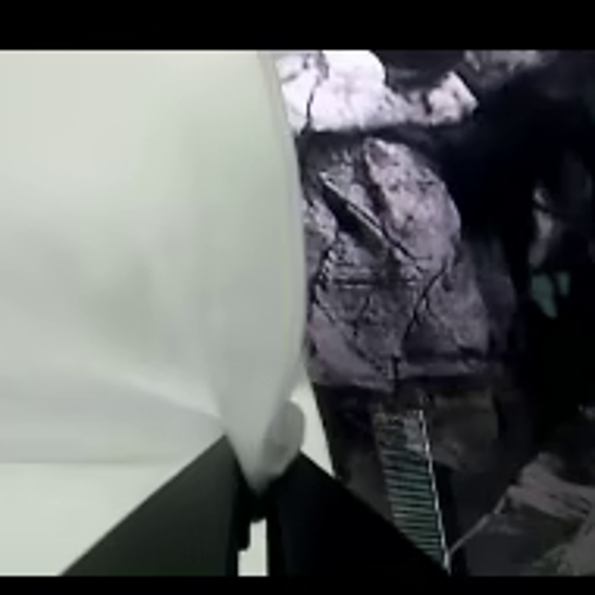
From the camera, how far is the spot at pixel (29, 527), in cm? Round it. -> Depth: 25 centimeters.
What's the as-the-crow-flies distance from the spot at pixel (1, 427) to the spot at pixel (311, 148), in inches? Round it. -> About 5 inches, straight-line.
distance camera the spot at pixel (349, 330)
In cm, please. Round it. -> Maybe 21 centimeters.
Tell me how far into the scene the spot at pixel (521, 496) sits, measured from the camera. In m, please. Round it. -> That's 0.25 meters.
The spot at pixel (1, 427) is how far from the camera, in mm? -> Its depth is about 224 millimeters.
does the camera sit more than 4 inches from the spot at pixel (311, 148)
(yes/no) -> yes
